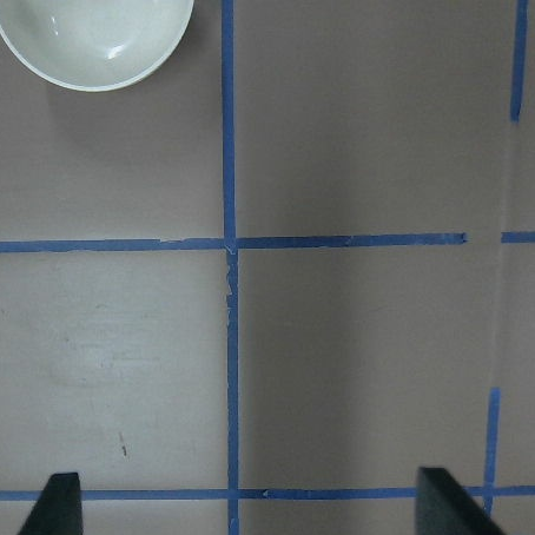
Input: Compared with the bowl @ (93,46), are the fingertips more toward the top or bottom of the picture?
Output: bottom
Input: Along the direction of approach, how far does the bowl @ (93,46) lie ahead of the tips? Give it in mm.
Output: 332
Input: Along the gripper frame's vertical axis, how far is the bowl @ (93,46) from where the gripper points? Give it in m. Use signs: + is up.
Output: 0.225
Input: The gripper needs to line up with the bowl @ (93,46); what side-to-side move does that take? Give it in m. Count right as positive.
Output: -0.108
